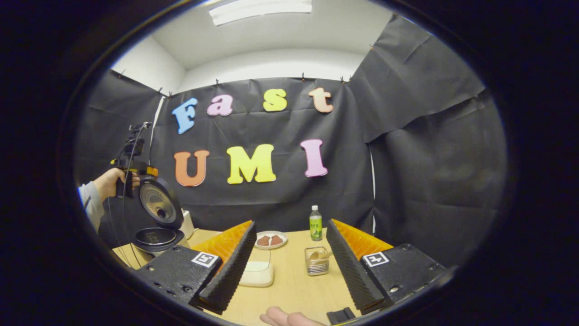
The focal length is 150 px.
the point at column 365, row 103 z-depth (m): 0.927
distance from camera to the point at column 364, row 198 (m): 0.988
green bottle pixel: column 315, row 223
